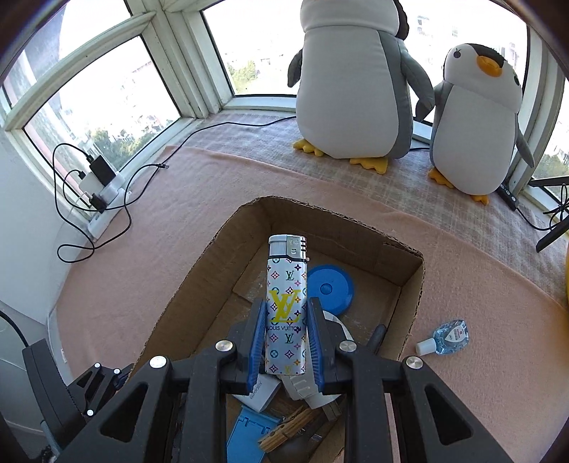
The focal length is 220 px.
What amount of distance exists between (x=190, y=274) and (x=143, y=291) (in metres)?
0.14

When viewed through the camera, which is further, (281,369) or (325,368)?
(281,369)

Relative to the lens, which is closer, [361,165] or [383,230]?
[383,230]

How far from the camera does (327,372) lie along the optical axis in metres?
0.07

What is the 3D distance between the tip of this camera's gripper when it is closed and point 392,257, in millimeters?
97

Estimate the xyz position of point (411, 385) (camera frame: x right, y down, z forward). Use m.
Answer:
(0.040, 0.044, 0.051)

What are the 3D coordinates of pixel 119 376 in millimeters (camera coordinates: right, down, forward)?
(-167, 130, 143)

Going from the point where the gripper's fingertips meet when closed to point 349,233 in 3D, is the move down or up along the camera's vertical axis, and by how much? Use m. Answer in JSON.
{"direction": "up", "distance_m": 0.048}

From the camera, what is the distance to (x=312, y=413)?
13.8 centimetres

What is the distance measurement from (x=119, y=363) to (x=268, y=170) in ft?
1.17

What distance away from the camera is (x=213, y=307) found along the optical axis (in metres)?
0.21

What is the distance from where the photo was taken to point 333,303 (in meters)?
0.18

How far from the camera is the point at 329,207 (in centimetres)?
25.8

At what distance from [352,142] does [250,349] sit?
0.28 m

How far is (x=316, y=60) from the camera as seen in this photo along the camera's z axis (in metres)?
0.20

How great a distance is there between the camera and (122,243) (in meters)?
0.32

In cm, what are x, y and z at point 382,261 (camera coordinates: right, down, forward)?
(8.4, 1.2, 17.7)

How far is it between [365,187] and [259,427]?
0.29 meters

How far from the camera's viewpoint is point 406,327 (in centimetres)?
12.2

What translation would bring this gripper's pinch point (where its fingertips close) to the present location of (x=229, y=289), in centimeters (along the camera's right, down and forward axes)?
(-5.9, 0.7, 9.0)

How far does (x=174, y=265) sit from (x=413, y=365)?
281mm

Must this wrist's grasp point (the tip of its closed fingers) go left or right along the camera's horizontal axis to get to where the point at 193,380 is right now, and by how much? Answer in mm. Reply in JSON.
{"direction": "left", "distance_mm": 30}

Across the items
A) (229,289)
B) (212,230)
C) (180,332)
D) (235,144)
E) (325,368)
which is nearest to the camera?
(325,368)

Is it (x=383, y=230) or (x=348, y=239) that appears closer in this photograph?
(x=348, y=239)

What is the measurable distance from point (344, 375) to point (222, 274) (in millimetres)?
163

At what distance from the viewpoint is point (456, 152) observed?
0.19 meters

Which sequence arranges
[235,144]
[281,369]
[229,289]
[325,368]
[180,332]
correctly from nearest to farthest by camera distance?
1. [325,368]
2. [281,369]
3. [180,332]
4. [229,289]
5. [235,144]
